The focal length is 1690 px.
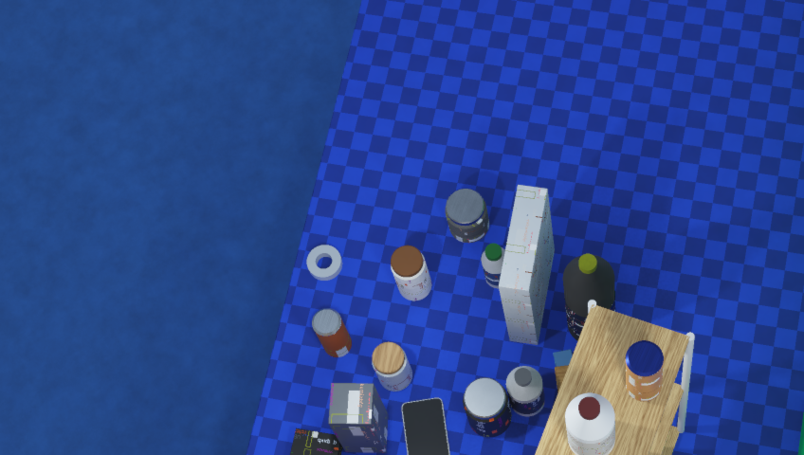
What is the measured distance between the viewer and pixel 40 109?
4.361 meters

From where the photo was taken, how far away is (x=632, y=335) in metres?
2.530

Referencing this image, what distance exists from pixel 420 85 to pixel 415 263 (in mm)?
448

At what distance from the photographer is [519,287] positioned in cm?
282.7

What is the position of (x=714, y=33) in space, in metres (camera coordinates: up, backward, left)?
(0.376, -3.285, -0.605)

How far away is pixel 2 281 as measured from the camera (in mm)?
4191

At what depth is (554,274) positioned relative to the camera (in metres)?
3.140

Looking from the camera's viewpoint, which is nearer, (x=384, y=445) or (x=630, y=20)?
(x=384, y=445)

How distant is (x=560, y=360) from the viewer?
9.976 feet

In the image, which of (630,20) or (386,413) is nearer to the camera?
(386,413)

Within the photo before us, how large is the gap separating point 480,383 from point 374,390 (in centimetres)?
18.5

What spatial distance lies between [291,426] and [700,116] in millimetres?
968

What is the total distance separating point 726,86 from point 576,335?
1.919 feet

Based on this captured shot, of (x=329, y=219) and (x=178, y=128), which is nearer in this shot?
(x=329, y=219)

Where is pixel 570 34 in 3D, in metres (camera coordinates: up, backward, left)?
(0.378, -3.323, -0.330)

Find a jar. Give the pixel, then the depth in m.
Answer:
(392, 366), 2.991 m

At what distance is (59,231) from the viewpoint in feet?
13.852

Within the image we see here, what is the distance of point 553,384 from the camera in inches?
120.50
